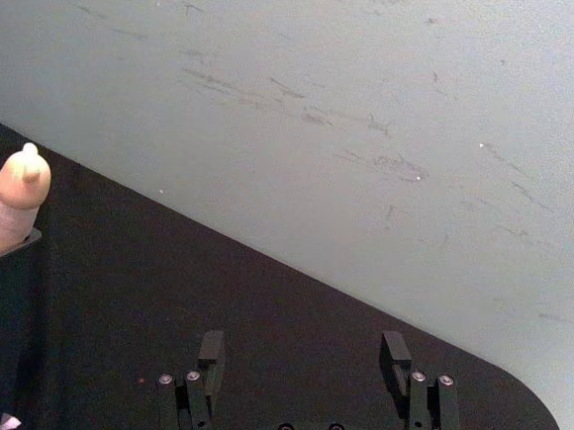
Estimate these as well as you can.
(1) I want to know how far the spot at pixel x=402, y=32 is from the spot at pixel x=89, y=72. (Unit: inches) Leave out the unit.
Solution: 13.5
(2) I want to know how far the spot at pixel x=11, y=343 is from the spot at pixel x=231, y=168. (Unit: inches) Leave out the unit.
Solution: 11.2
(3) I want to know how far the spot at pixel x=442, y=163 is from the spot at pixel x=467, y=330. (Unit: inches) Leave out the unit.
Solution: 7.6
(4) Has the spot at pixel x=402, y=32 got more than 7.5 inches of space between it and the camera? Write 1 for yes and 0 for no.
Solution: 1
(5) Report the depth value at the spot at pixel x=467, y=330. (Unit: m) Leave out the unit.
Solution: 0.428
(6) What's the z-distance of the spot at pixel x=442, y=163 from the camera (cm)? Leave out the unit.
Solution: 37.5
